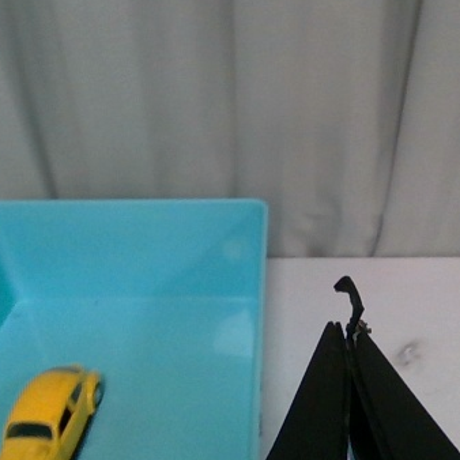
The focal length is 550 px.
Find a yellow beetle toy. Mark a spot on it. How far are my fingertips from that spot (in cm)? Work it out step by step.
Where the fingertips would meet: at (331, 325), depth ≈ 10.2 cm
Yellow beetle toy: at (41, 441), depth ≈ 32.9 cm
Ahead = object depth - fingertip depth = 32.9 - 10.2 = 22.7 cm
Right of the fingertips ≈ -15.7 cm
Down from the fingertips ≈ 12.0 cm
Total distance = √(ahead² + right² + down²) = √(22.7² + (-15.7)² + 12.0²) = 30.1 cm
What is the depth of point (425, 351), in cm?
45.5
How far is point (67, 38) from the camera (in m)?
0.402
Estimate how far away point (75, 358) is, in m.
0.439
